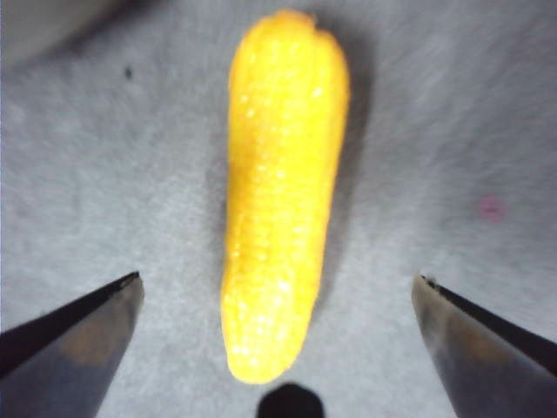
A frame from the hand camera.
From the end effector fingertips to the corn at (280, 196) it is 1.2 in.
